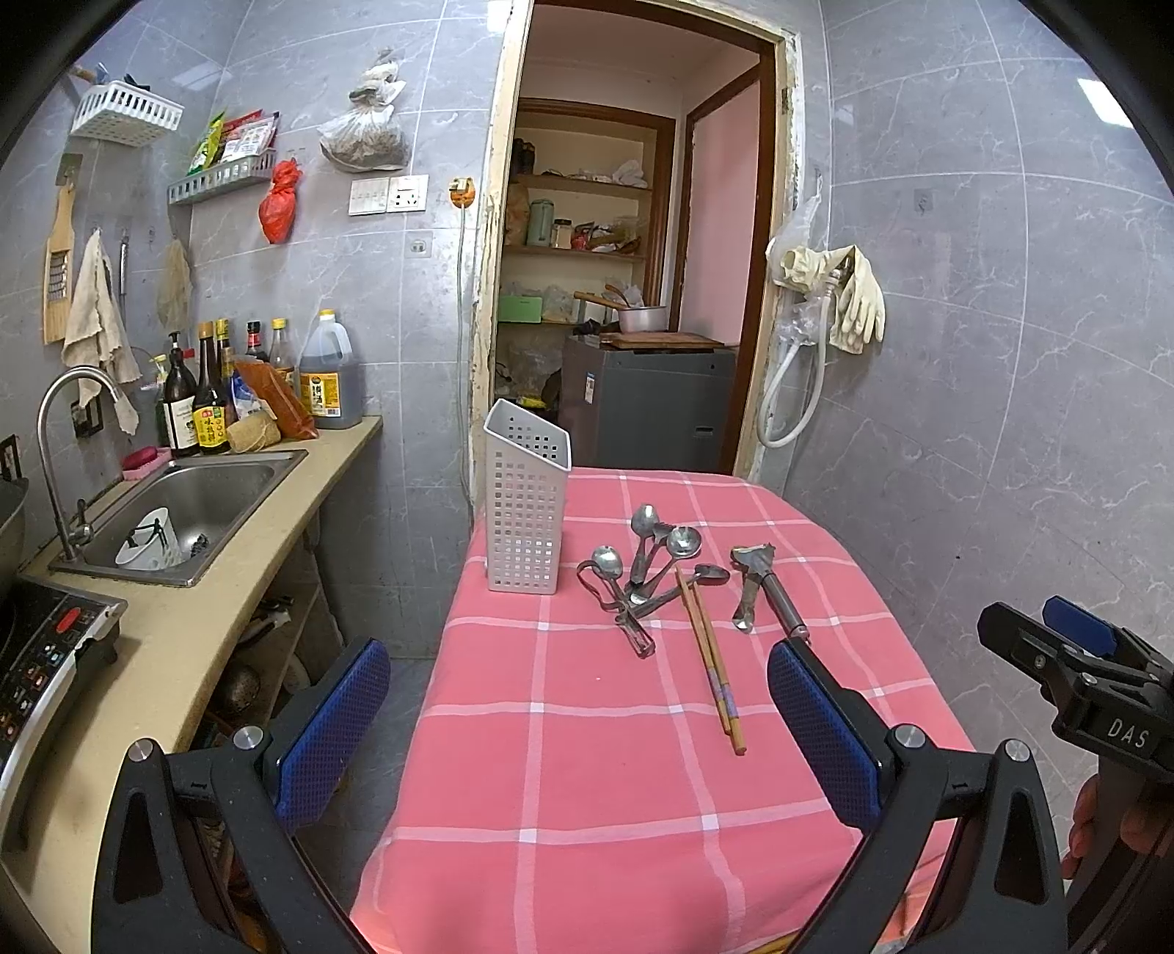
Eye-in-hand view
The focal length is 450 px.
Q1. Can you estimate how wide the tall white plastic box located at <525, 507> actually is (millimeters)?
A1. 73 mm

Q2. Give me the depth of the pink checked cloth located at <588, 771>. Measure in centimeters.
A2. 25.9 cm

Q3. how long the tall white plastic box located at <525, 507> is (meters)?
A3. 0.194 m

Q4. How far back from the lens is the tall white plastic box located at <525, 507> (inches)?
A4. 16.0 in

